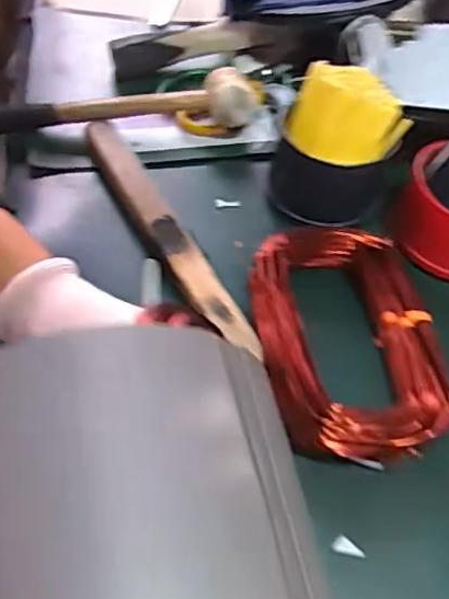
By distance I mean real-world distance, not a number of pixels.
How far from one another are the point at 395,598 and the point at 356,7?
52.1cm

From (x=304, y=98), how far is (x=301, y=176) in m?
0.07

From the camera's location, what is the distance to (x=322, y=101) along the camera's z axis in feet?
1.71

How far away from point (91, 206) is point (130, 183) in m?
0.04

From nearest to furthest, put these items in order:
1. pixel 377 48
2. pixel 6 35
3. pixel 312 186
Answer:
pixel 312 186, pixel 377 48, pixel 6 35

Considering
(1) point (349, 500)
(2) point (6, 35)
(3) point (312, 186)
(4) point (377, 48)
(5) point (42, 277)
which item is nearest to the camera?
(5) point (42, 277)

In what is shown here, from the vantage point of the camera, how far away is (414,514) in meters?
0.41

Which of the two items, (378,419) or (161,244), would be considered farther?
(161,244)

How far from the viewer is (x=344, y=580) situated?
389mm

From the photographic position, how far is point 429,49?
2.114 feet

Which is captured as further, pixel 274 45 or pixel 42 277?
pixel 274 45

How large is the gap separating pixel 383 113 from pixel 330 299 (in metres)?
0.16

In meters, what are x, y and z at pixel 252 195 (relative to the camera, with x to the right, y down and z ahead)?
(0.025, -0.094, 0.580)

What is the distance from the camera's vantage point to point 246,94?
581 millimetres

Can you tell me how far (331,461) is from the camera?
0.42 meters

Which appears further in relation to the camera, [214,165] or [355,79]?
[214,165]

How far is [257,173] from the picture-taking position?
23.53 inches

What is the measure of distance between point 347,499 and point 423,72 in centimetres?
44.9

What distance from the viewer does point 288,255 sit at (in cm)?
51.9

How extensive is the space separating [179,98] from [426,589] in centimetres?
43.7

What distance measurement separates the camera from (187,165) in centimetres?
58.7

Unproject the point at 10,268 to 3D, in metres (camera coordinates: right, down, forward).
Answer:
(-0.115, -0.017, 0.349)

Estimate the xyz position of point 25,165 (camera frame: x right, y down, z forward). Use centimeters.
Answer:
(-17.7, -11.9, 56.9)
